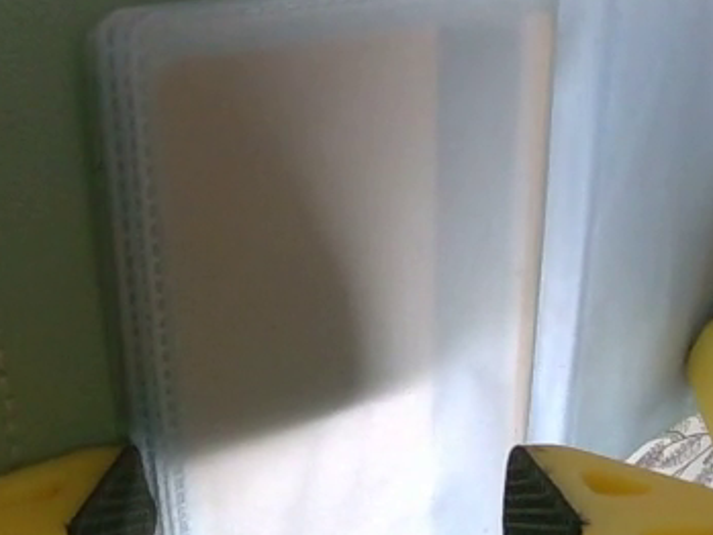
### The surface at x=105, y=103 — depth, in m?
0.078

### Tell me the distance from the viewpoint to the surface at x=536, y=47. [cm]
11.0

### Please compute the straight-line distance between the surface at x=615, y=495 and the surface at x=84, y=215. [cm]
6.0

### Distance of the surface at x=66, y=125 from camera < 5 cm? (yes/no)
no

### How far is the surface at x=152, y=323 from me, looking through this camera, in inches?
3.5

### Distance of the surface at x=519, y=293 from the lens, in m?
0.127

